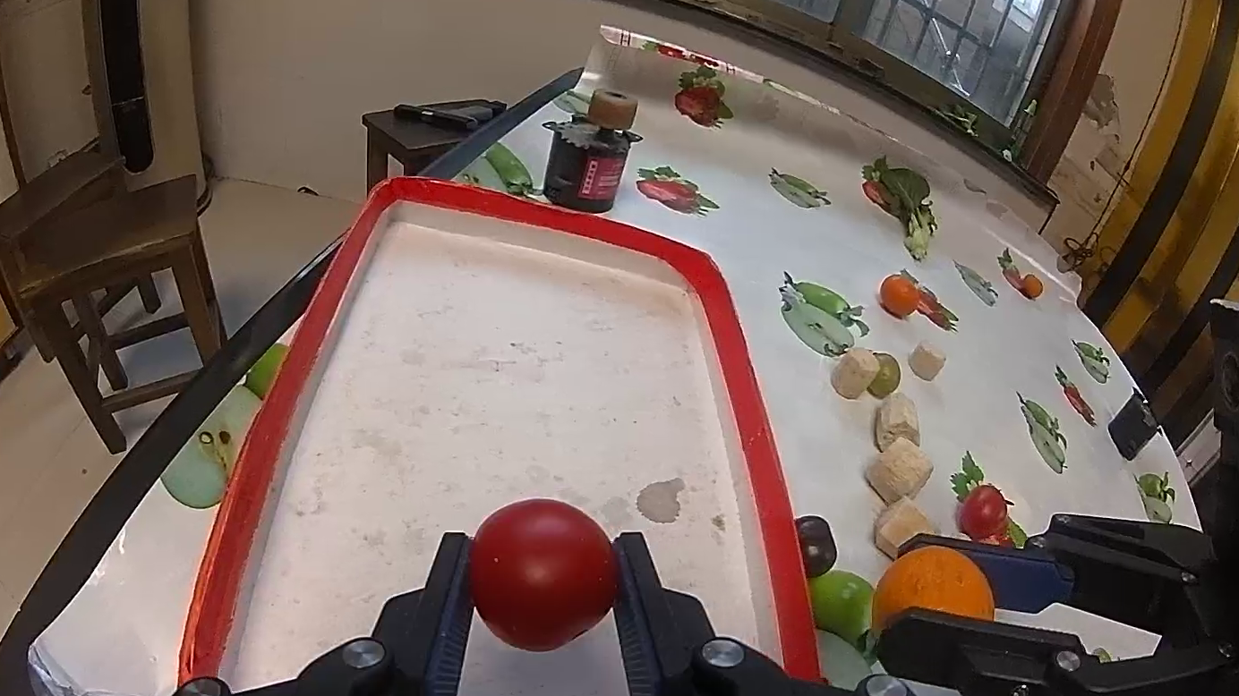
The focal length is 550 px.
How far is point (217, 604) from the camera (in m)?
0.142
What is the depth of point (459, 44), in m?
1.273
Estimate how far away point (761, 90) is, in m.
0.565
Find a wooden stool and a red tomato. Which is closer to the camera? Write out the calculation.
Wooden stool: pixel (123, 239), depth ≈ 73.6 cm
Red tomato: pixel (541, 562), depth ≈ 10.5 cm
Depths: 10.5 < 73.6
Answer: red tomato
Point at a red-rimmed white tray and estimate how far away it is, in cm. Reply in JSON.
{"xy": [486, 352], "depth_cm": 26.3}
